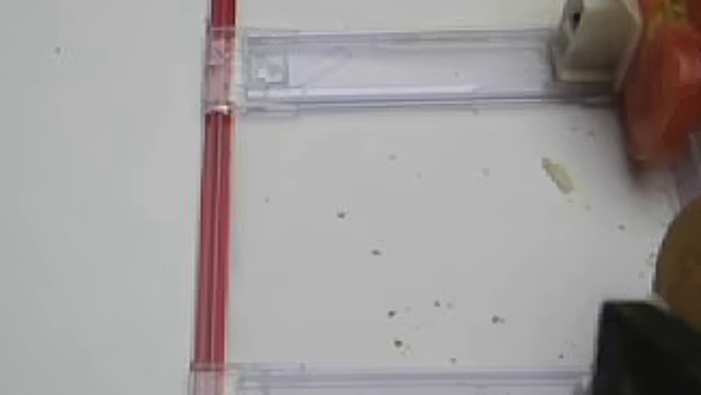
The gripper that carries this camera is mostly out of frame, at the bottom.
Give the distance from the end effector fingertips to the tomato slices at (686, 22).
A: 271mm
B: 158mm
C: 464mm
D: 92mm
A
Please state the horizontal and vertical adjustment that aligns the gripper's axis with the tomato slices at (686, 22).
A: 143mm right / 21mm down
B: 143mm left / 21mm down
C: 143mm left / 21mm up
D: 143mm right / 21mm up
A
